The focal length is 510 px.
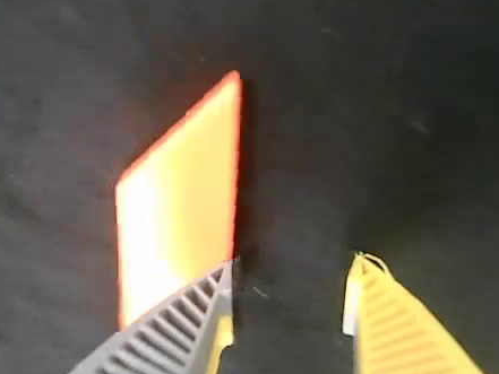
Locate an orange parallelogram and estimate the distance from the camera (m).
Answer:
[180, 200], 0.129 m

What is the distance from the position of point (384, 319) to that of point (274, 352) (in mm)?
56

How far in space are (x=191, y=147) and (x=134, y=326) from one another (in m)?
0.04

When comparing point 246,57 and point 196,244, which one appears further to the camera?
point 196,244

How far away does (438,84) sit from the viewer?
118mm

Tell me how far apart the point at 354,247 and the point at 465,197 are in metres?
0.03

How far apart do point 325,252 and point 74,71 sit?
7.6cm

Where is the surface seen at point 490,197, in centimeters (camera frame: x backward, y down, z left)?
(-13.1, 0.3, -6.2)

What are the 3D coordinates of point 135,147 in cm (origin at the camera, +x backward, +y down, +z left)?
(-12.3, -0.9, 2.7)

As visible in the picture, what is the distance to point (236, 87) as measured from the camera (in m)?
0.12

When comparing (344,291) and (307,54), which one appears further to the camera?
(344,291)

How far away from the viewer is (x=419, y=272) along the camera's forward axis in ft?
0.46

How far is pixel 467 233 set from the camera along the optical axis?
0.444 ft

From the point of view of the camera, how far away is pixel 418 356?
94 millimetres

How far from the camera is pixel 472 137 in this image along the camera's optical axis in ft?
0.41

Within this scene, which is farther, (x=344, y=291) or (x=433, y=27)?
(x=344, y=291)

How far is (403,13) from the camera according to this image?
4.36 inches

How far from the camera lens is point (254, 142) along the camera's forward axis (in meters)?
0.12
